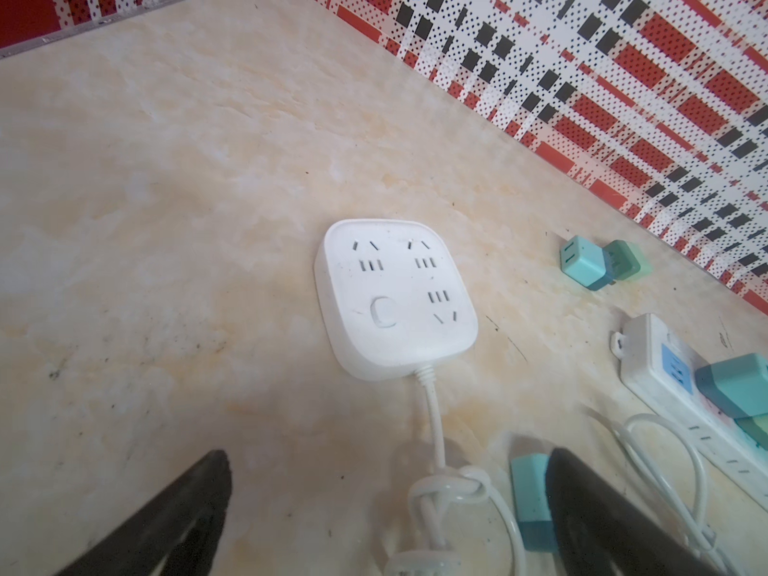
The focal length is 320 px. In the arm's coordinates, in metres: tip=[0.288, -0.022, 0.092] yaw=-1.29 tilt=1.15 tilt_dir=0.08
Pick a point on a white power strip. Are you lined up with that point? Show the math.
White power strip: pixel (660, 363)
Where the gripper would land if lowered straight down: (314, 500)
Gap right in the picture ≈ 0.286 m
Gap up in the picture ≈ 0.101 m
Picture right, in the arm's axes = (cos(yaw), sin(yaw)) = (cos(-1.29), sin(-1.29)) = (0.277, -0.961)
Picture up, in the arm's axes = (-sin(yaw), cos(yaw)) = (0.961, 0.277)
Move = gap right · picture right + gap up · picture up = 0.286 · (0.277, -0.961) + 0.101 · (0.961, 0.277) = (0.176, -0.247) m
New position = tip + move = (0.288, -0.022) + (0.176, -0.247) = (0.464, -0.269) m
Distance to move = √(0.176² + (-0.247)²) = 0.303 m
Lined up (within 0.02 m)? 0.303 ≥ 0.02, so no
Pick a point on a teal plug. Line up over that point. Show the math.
Teal plug: pixel (529, 466)
Where the gripper would land if lowered straight down: (314, 500)
Gap right in the picture ≈ 0.123 m
Gap up in the picture ≈ 0.018 m
Picture right, in the arm's axes = (cos(yaw), sin(yaw)) = (cos(-1.29), sin(-1.29)) = (0.277, -0.961)
Picture up, in the arm's axes = (-sin(yaw), cos(yaw)) = (0.961, 0.277)
Move = gap right · picture right + gap up · picture up = 0.123 · (0.277, -0.961) + 0.018 · (0.961, 0.277) = (0.051, -0.113) m
New position = tip + move = (0.288, -0.022) + (0.051, -0.113) = (0.339, -0.135) m
Distance to move = √(0.051² + (-0.113)²) = 0.124 m
Lined up before moving (within 0.02 m)? 0.124 ≥ 0.02, so no
